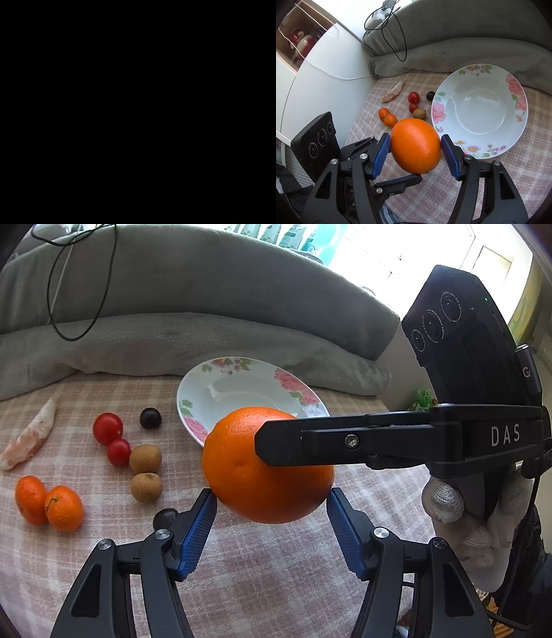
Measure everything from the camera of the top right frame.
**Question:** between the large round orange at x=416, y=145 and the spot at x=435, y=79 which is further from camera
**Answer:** The spot at x=435, y=79 is the more distant one.

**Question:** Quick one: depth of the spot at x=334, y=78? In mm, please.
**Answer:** Depth: 379 mm.

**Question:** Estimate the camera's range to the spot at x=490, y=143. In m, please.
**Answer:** The camera is 0.122 m from the spot at x=490, y=143.

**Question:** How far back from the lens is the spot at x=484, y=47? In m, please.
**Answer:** Roughly 0.154 m from the viewpoint.

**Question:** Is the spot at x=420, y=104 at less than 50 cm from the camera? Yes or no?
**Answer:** yes

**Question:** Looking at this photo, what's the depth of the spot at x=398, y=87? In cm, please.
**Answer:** I'd say 33.5 cm.

